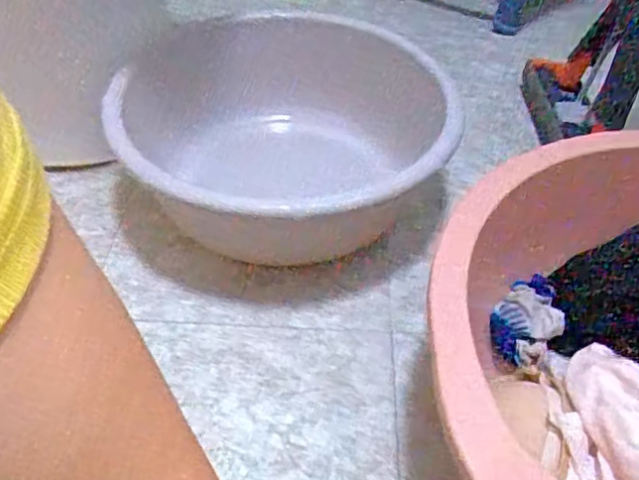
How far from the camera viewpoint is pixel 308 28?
73.6cm

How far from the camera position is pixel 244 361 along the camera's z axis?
55.7 centimetres

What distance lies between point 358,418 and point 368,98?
435 mm

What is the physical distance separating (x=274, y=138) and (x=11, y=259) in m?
0.715

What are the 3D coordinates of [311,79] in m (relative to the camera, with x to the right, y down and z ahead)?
(-0.011, -0.208, 0.802)

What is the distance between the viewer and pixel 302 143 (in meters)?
0.828

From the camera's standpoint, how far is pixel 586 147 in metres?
0.523

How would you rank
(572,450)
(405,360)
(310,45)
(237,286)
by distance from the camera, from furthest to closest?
(310,45) → (237,286) → (405,360) → (572,450)

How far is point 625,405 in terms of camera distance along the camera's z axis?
42.9 centimetres

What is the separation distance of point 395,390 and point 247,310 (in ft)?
0.537

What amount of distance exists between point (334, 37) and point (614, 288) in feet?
1.374

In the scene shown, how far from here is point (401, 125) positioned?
0.790 metres

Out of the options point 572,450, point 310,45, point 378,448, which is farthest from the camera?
point 310,45

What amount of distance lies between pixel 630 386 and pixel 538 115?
45.8cm

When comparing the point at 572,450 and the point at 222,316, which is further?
the point at 222,316

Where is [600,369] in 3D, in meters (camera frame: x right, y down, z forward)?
(0.213, 0.098, 0.469)

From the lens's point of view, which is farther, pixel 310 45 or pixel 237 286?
pixel 310 45

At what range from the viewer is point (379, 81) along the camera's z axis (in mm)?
779

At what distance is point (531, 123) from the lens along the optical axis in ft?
2.716

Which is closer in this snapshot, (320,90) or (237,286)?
(237,286)

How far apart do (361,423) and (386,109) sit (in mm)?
427

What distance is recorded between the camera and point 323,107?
82.7cm

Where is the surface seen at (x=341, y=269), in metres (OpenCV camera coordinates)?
(0.023, 0.030, 0.638)
